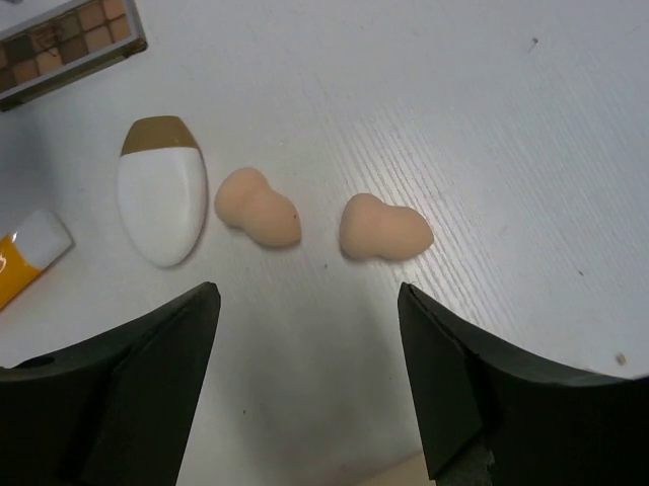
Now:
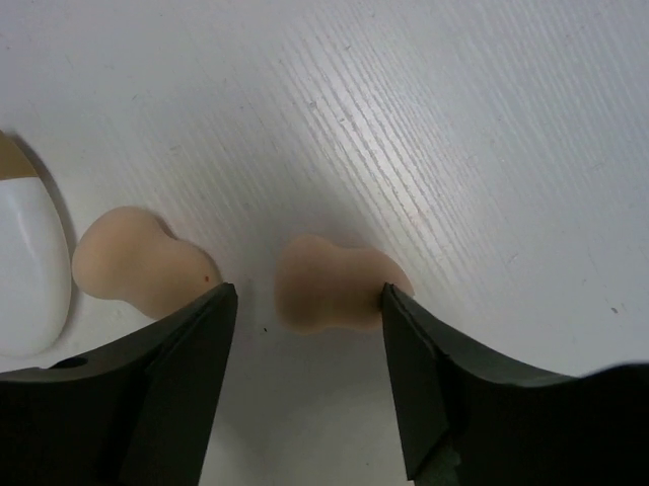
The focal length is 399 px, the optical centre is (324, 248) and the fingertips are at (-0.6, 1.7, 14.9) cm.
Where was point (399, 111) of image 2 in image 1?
[428, 128]
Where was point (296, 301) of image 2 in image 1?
[353, 237]
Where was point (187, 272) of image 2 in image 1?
[282, 213]
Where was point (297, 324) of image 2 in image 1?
[353, 254]
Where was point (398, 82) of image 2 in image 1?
[429, 111]
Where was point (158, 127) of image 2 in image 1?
[273, 129]
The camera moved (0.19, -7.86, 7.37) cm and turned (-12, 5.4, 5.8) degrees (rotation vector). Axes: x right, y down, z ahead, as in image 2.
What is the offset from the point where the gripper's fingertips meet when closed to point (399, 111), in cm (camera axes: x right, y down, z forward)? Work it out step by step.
Same point in image 1: (428, 128)
Lens distortion: small
Corrected for the turn = (428, 128) rotated by (12, -5.4, -5.8) degrees = (378, 24)
Shift in y = 24 − 111 = -87 px
Pixels from centre = 24 − 248 = -224 px
Depth = (focal length × move down − pixels from centre × move ahead) / shift = (399 × (-7.86) − (-224) × 7.37) / (-87) = (-3136.14 − (-1650.88)) / (-87) = -1485.26 / (-87) = 17.1 cm
Right of the camera = (x − centre x) × depth / focal length = (399 − 324) × 17.1 / 399 = 3.2 cm
Down from the camera = (y − centre y) × depth / focal length = (111 − 248) × 17.1 / 399 = -5.9 cm
From the fingertips = (right, down, depth) − fingertips = (3.2, -5.9, 17.1) − (-0.6, 1.7, 14.9) = (3.8, -7.6, 2.2) cm
Is that point where the fingertips would close? no
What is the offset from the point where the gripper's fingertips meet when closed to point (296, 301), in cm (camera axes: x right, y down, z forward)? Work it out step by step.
Same point in image 1: (353, 237)
Lens distortion: small
Corrected for the turn = (353, 237) rotated by (12, -5.4, -5.8) degrees = (310, 151)
Shift in y = 151 − 301 = -150 px
Pixels from centre = 151 − 248 = -97 px
Depth = (focal length × move down − pixels from centre × move ahead) / shift = (399 × (-7.86) − (-97) × 7.37) / (-150) = (-3136.14 − (-714.89)) / (-150) = -2421.25 / (-150) = 16.1 cm
Right of the camera = (x − centre x) × depth / focal length = (296 − 324) × 16.1 / 399 = -1.1 cm
Down from the camera = (y − centre y) × depth / focal length = (301 − 248) × 16.1 / 399 = 2.1 cm
From the fingertips = (right, down, depth) − fingertips = (-1.1, 2.1, 16.1) − (-0.6, 1.7, 14.9) = (-0.5, 0.4, 1.2) cm
Is that point where the fingertips would close? maybe
